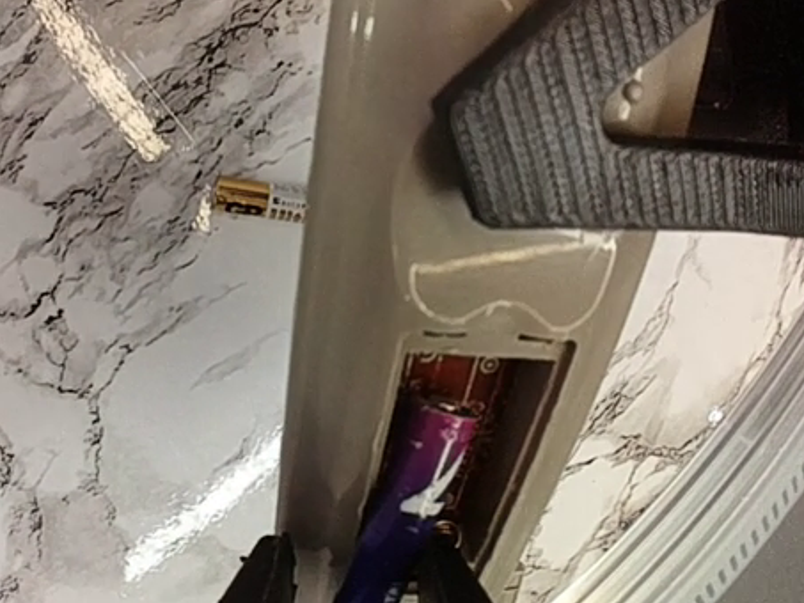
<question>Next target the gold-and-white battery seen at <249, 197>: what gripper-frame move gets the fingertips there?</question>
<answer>3.0 centimeters to the left, 3.2 centimeters up, 9.6 centimeters forward</answer>
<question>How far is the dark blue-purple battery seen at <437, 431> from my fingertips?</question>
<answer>3.3 centimeters</answer>
